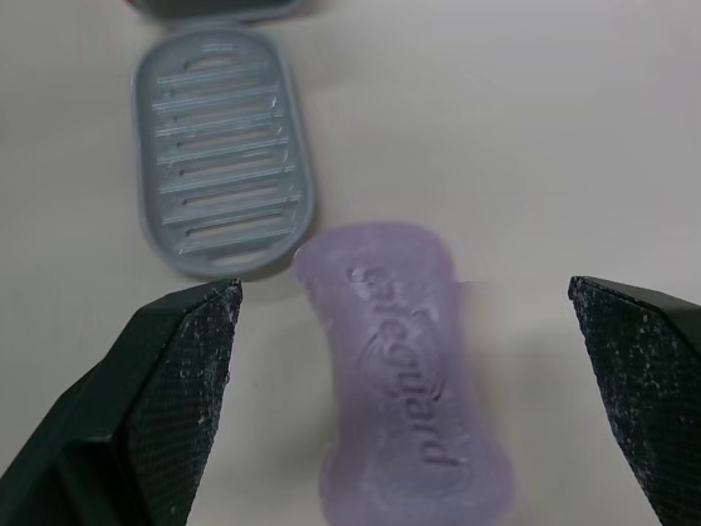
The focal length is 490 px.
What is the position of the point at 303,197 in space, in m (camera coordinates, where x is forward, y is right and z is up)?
(0.158, -0.015, 0.021)

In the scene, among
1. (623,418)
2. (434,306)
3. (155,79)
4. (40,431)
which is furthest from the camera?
(155,79)

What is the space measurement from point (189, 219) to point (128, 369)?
0.10 m

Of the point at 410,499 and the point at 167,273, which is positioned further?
the point at 167,273

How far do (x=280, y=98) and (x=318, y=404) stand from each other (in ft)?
0.34

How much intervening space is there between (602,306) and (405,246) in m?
0.05

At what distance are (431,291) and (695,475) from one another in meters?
0.07

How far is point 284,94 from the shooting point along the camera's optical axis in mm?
170

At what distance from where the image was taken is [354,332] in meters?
0.12

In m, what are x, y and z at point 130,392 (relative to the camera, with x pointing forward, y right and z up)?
(0.061, -0.027, -0.016)

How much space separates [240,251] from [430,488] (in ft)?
0.28

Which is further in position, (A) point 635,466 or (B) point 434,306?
(B) point 434,306

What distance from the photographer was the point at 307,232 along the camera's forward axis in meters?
0.16

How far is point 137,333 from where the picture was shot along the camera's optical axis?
0.07 m

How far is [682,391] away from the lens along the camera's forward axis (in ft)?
0.22

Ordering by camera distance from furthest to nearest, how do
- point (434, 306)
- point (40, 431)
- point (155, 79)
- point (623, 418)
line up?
1. point (155, 79)
2. point (434, 306)
3. point (623, 418)
4. point (40, 431)

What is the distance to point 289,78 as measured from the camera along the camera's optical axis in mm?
171

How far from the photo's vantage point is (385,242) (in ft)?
0.42

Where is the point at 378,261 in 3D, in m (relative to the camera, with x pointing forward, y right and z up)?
(0.127, 0.007, 0.000)

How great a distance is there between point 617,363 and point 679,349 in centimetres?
1.7

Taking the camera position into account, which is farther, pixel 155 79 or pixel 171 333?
pixel 155 79

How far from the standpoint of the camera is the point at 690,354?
2.60 inches

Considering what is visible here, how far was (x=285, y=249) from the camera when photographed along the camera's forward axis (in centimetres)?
14.9
